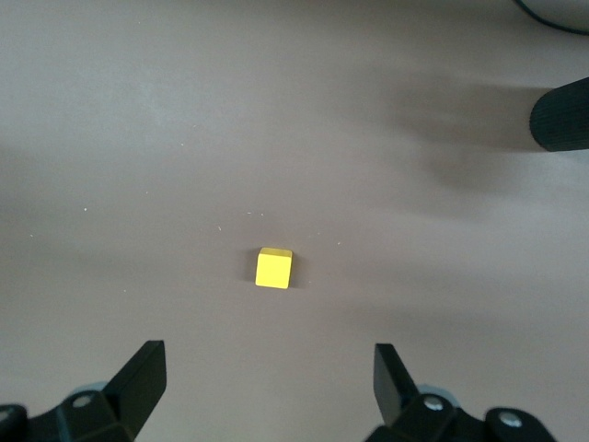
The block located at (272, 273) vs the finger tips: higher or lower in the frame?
higher
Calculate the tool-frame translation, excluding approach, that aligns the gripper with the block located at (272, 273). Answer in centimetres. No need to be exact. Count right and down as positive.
[-2, 6]
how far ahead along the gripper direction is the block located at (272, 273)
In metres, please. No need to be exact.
0.37
